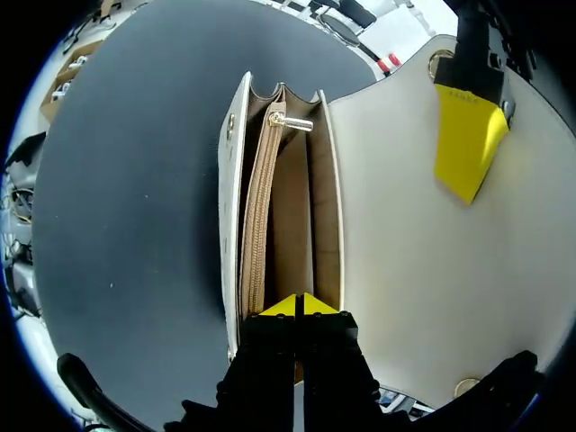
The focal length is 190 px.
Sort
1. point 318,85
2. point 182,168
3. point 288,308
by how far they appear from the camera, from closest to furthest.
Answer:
point 288,308, point 182,168, point 318,85

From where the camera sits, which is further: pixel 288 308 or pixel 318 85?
pixel 318 85

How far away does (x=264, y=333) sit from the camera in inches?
2.58

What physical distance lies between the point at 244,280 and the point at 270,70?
31.4cm

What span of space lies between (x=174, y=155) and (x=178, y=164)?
0.040 ft

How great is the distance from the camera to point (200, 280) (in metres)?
0.174

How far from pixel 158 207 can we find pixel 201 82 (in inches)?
6.71

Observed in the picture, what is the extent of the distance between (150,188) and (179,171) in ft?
0.120

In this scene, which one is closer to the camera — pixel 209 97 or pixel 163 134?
pixel 163 134

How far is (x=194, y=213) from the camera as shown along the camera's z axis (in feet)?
0.578

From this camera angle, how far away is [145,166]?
0.472 ft

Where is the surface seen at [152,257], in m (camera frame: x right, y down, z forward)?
(-0.145, 0.034, 0.146)

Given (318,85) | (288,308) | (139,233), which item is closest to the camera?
(288,308)

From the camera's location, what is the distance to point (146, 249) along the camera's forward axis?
14.3 cm

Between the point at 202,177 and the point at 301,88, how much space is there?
0.751 feet

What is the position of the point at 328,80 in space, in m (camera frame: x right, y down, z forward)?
(0.061, -0.297, 0.311)

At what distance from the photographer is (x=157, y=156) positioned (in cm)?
15.1

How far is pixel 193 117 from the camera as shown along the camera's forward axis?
0.568 ft

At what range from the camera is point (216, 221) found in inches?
7.44

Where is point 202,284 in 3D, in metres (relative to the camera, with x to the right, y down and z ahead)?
(-0.102, 0.065, 0.175)

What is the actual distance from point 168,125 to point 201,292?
18.8cm

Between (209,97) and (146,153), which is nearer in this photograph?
(146,153)

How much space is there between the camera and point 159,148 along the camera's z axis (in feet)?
0.499
